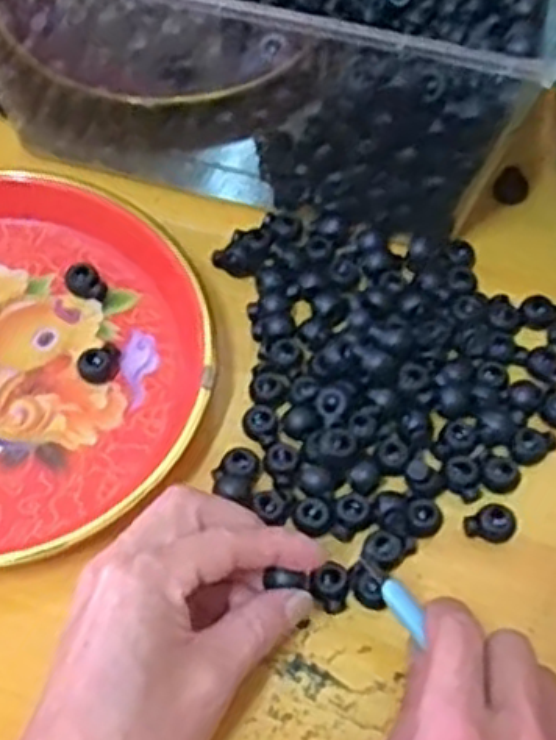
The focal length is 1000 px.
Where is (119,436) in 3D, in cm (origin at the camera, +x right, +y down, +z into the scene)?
(-7.6, 3.2, 47.1)

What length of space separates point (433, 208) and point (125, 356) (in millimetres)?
171

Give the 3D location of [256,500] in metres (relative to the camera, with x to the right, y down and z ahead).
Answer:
(-0.010, 0.059, 0.455)

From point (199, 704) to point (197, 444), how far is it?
0.482ft

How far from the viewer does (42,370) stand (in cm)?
48.6

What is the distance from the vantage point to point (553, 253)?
1.772 ft

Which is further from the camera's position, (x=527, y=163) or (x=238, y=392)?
(x=527, y=163)

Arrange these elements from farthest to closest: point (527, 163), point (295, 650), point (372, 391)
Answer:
point (527, 163)
point (372, 391)
point (295, 650)

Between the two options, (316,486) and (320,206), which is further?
(320,206)

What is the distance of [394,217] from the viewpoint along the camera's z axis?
52.7 centimetres

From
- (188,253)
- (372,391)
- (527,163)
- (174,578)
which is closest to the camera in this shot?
(174,578)

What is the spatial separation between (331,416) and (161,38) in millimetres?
189

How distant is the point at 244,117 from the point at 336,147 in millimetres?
47

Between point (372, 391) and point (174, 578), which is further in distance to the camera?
point (372, 391)

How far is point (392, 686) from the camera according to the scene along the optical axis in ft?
1.385

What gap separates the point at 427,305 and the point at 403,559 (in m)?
0.130

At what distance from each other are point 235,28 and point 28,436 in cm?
20.9

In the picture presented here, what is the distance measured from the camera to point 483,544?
18.19 inches

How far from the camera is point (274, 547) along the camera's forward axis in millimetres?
392

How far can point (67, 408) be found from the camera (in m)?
0.475

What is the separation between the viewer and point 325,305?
1.655 ft

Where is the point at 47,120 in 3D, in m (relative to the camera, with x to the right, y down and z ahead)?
(-0.123, -0.132, 0.527)

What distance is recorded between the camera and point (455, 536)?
46.5cm
